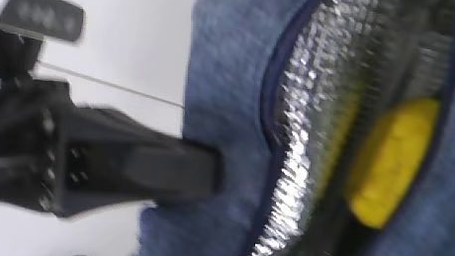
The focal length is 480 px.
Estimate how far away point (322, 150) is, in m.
0.20
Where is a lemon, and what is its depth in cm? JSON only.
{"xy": [391, 159], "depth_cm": 20.5}
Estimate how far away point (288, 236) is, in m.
0.21
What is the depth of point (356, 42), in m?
0.18
